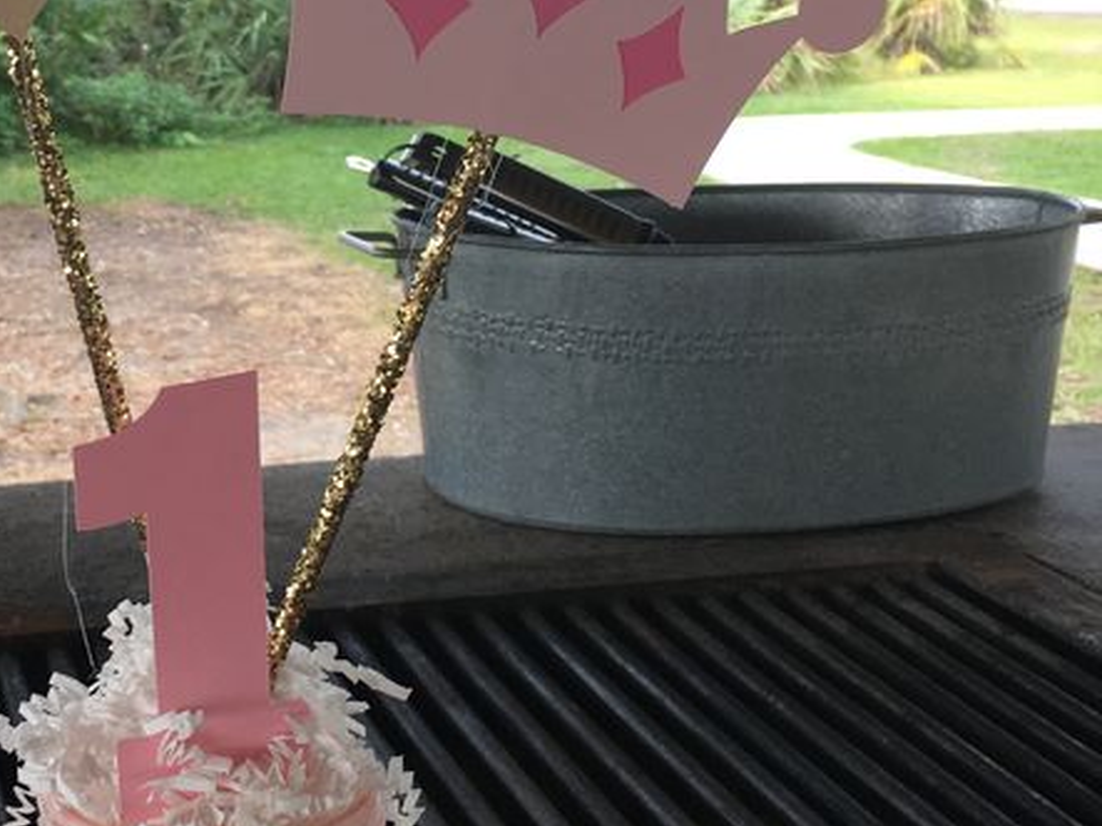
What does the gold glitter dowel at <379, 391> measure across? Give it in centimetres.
0.6
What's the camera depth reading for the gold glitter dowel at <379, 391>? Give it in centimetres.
71.0
